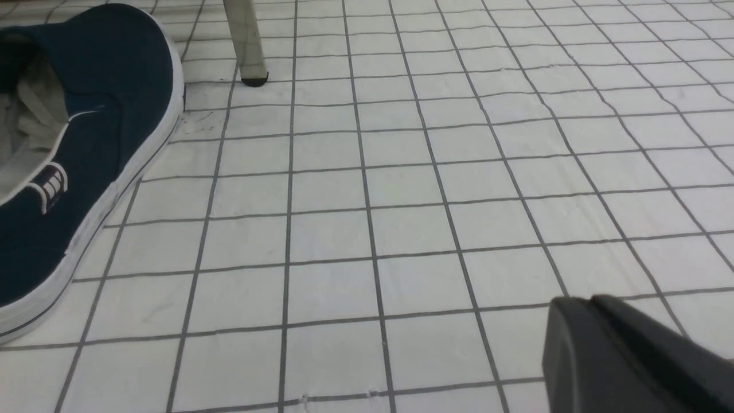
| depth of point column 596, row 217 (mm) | 271 |
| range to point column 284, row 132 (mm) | 335 |
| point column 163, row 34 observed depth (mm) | 341 |
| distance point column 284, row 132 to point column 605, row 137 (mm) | 201 |
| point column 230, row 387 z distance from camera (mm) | 207 |
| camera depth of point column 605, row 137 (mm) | 322 |
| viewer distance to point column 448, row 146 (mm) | 319 |
